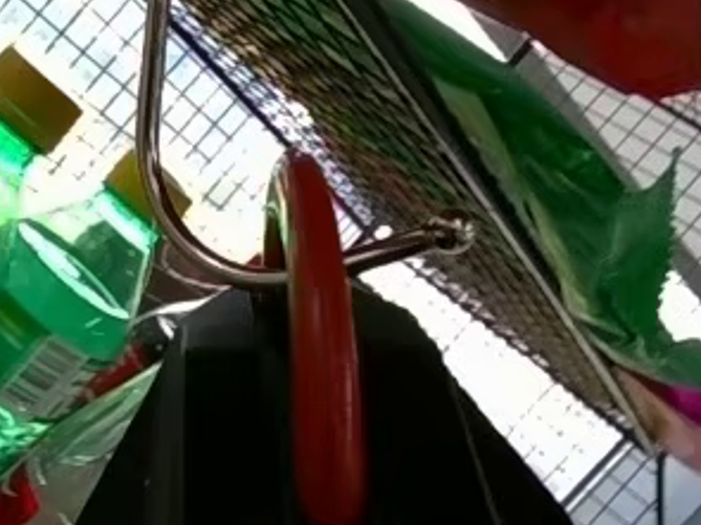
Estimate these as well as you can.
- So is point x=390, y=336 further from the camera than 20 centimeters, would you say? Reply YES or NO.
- NO
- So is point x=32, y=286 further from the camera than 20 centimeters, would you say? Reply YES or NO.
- YES
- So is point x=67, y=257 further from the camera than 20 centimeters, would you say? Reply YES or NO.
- YES
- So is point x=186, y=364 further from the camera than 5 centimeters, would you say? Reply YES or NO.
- YES
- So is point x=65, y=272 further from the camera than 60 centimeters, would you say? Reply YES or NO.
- NO
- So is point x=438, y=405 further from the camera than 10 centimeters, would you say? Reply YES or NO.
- NO
